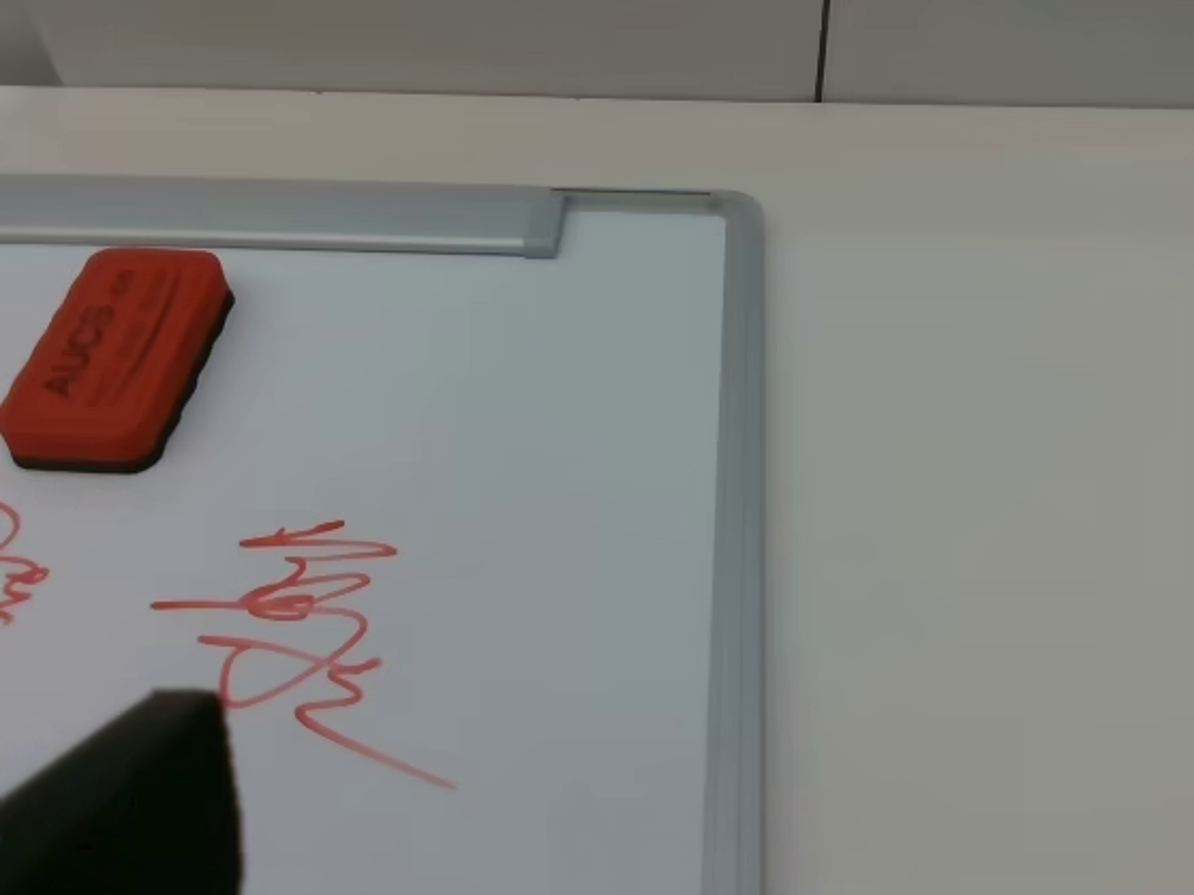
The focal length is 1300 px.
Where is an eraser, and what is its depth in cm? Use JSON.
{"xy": [112, 358], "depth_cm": 49.9}
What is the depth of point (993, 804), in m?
0.395
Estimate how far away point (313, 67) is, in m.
0.652
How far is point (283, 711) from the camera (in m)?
0.415
